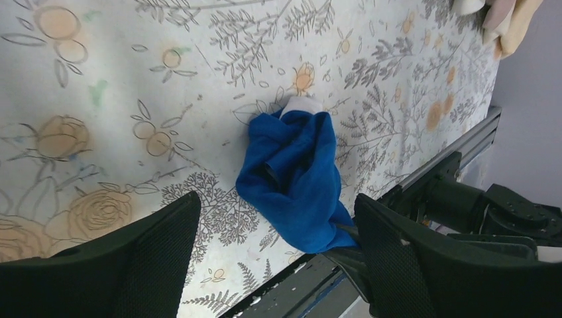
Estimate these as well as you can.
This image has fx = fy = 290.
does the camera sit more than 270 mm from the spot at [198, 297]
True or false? False
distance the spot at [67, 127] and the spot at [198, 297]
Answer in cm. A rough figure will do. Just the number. 13
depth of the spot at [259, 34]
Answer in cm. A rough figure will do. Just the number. 16
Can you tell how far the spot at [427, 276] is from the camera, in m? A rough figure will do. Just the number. 0.08
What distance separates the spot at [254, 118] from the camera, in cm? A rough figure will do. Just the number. 17
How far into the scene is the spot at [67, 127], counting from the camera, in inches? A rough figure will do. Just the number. 5
